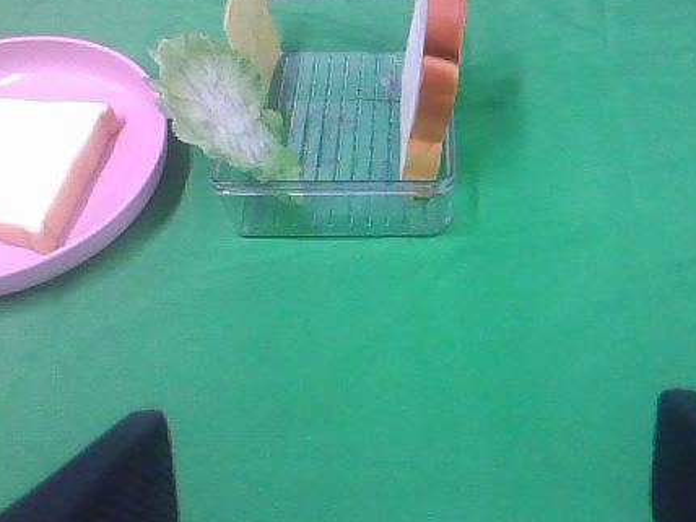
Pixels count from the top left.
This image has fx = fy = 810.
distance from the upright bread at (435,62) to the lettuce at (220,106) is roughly 0.12 metres
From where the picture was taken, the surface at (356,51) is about 0.57 metres away.
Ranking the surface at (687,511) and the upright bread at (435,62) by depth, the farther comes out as the upright bread at (435,62).
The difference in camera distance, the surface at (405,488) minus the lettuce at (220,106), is -0.09 metres.
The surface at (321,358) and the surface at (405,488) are 0.08 metres apart.
